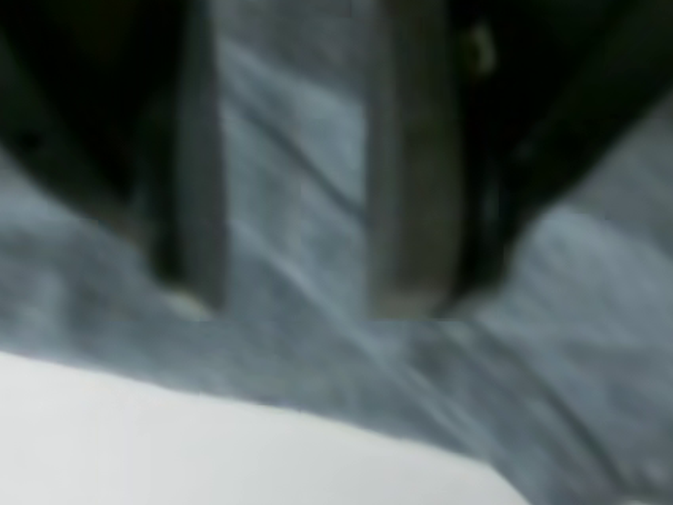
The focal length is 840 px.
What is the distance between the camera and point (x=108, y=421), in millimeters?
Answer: Somewhere near 246 mm.
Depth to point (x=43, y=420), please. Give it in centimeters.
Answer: I'd say 24.6 cm.
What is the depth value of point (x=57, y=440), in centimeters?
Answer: I'd estimate 24.7 cm.
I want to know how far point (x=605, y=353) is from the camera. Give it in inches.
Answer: 8.6 in.
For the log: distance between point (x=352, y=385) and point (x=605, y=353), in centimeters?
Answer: Around 6.6 cm, point to point.
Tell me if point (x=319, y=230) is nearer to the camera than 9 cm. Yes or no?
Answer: no
